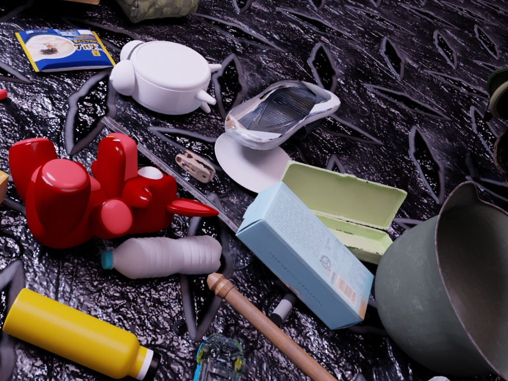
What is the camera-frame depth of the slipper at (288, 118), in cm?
84.6
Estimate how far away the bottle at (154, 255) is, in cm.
58.4
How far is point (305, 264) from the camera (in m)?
0.596
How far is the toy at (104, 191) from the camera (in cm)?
58.0
